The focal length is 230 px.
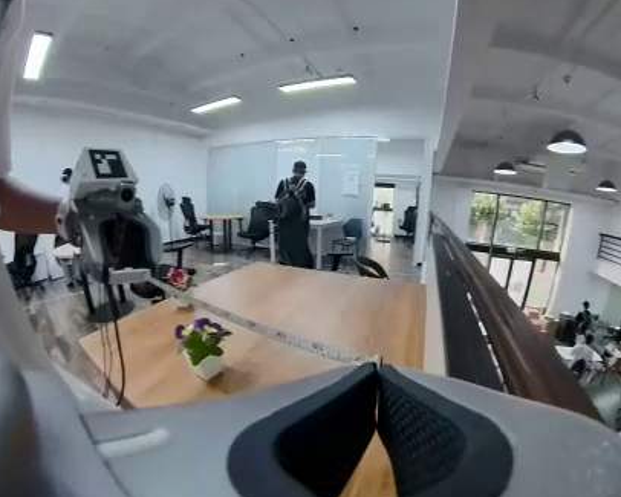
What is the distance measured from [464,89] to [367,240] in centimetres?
300.0

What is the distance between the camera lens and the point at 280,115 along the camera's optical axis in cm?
474.8

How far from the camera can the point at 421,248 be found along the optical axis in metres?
3.822

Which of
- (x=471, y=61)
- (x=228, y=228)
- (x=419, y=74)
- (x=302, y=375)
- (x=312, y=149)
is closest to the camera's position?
(x=302, y=375)

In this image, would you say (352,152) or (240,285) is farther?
(352,152)

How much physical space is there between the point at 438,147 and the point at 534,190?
12.406ft

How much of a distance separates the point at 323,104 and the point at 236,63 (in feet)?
5.898

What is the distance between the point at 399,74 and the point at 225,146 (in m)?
4.189

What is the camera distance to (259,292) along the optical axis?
1.013m

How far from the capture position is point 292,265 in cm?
171.2

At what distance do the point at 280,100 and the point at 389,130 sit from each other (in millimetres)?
2495

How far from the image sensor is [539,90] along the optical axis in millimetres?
2108

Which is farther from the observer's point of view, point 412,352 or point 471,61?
point 471,61

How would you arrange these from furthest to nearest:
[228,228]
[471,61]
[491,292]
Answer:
1. [228,228]
2. [471,61]
3. [491,292]

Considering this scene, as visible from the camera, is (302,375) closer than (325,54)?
Yes

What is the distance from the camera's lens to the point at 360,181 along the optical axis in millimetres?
4054

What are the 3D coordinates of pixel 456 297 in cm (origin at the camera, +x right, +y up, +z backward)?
(26.9, -9.4, -37.0)

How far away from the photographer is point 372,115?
3804 mm

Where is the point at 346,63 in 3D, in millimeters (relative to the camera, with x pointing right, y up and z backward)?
(423, 3129, -3323)

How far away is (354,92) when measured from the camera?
388.1cm

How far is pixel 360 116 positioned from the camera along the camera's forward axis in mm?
3920

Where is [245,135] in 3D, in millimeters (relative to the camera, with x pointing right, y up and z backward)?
(-1594, 2586, -5252)

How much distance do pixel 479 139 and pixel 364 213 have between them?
12.856 feet
